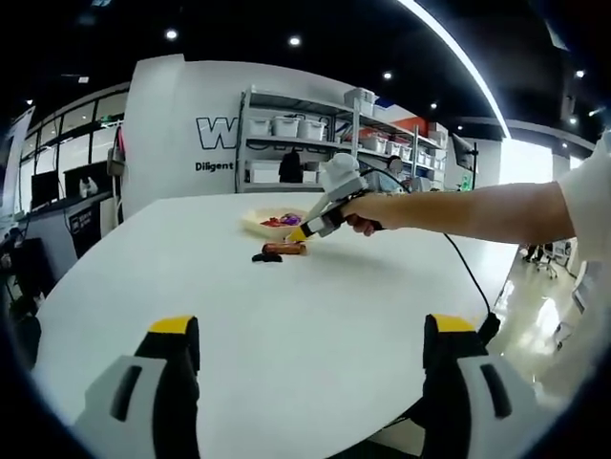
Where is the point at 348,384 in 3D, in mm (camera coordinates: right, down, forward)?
(33, 132, 133)

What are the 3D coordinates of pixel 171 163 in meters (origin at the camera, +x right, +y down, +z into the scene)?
(-1.810, -0.876, 2.070)

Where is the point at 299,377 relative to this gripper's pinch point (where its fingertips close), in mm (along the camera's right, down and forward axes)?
(-7, 76, 16)

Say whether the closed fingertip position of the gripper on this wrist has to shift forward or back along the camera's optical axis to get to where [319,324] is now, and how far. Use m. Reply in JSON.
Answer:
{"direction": "forward", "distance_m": 0.086}

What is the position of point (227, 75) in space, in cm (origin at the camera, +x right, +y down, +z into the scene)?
(-115.5, -217.0, 202.6)

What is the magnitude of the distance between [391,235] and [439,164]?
172.43 inches

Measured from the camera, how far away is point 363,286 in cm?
29.0

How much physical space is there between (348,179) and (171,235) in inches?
17.34

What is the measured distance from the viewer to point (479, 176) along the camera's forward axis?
3541 mm

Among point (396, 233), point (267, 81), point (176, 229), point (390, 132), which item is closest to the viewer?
point (176, 229)

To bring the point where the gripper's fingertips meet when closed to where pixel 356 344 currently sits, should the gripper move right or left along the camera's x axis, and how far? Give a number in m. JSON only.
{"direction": "right", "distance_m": 0.050}

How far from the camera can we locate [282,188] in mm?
2656

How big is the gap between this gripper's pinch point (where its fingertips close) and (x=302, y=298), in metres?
0.137

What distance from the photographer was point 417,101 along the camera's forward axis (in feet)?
10.678

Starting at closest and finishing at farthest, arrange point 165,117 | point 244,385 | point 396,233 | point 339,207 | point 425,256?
point 244,385 < point 339,207 < point 425,256 < point 396,233 < point 165,117

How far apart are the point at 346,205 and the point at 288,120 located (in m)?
2.123

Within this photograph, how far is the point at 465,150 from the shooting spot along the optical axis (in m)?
1.564

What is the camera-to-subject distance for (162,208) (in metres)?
0.709

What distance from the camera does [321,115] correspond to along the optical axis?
2773 mm

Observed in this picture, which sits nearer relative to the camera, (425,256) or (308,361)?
(308,361)

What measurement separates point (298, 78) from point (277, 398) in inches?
133.27

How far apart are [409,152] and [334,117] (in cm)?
145.2

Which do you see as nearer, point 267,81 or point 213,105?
point 213,105

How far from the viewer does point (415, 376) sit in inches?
5.23

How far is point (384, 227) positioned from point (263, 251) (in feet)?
0.729

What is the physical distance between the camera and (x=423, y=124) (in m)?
3.735

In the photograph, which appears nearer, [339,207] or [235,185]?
[339,207]
